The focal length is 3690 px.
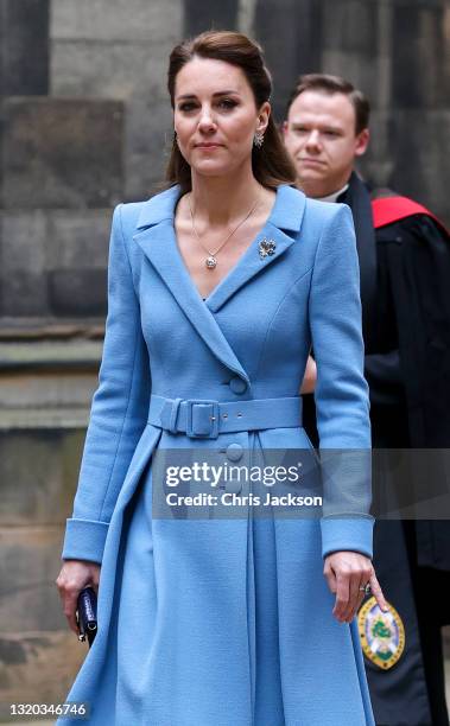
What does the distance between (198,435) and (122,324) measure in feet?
1.34

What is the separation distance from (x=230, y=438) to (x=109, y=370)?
0.44m

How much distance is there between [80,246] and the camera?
14.8 meters

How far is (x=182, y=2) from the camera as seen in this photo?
1481cm

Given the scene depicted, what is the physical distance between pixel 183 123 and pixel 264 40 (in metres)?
7.00

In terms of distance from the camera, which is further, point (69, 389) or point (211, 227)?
point (69, 389)

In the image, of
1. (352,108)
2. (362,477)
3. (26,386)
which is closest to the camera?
(362,477)

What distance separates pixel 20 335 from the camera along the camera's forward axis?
14.5 metres

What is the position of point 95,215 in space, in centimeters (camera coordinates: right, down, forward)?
(-52, -59, 1478)

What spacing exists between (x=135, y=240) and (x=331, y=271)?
54cm

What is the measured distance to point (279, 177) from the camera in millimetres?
8437

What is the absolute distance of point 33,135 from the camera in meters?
14.7

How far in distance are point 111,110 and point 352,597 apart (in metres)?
7.54

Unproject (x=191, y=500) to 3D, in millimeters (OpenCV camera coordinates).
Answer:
(-71, 292, 7859)

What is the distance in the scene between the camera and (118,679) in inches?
305

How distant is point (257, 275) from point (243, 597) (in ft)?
2.39

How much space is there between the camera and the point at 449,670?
52.0 ft

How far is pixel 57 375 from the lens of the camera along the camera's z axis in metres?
14.6

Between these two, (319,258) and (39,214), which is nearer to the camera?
(319,258)

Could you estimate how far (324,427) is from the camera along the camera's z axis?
7.82m

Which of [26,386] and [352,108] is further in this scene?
[26,386]

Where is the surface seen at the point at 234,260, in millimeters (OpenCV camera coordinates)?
(21, -224, 8055)

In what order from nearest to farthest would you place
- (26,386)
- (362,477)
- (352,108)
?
(362,477) < (352,108) < (26,386)
